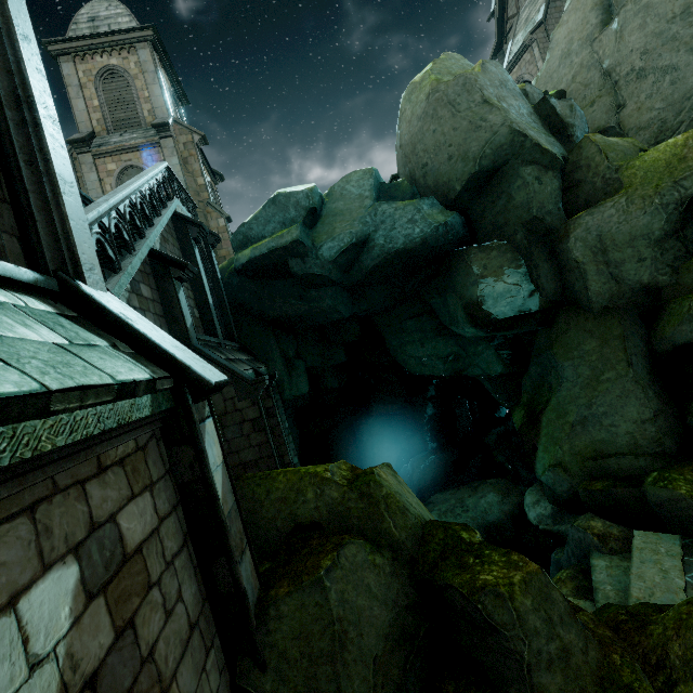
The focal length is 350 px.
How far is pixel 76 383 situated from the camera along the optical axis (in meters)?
2.03

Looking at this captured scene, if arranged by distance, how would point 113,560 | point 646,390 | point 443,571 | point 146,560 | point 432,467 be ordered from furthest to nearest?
point 432,467, point 646,390, point 443,571, point 146,560, point 113,560

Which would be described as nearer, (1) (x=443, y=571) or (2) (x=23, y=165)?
(2) (x=23, y=165)

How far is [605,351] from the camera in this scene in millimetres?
9805

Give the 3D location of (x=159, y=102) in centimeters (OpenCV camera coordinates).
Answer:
(-1039, -1358, 1927)

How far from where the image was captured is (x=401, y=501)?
507cm

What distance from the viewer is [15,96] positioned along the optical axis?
137 inches

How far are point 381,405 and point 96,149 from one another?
22492 mm

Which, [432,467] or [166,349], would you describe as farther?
[432,467]

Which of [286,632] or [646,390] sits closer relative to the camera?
[286,632]

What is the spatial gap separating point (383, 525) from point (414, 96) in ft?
43.6

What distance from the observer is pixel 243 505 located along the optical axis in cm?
488

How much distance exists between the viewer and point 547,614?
3717 mm

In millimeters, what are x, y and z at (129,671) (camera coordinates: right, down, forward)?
(-1346, 2018, 2148)

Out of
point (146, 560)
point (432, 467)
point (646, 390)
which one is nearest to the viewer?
point (146, 560)

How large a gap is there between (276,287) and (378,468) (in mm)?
10527

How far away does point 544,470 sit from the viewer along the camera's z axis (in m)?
10.9

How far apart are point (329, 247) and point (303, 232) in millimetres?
1095

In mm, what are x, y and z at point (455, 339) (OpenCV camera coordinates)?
(4951, -320, 15766)

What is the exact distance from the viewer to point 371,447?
24.9 metres

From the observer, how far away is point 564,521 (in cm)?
1059

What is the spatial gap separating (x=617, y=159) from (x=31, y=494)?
47.0 ft

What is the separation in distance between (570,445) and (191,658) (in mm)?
10879
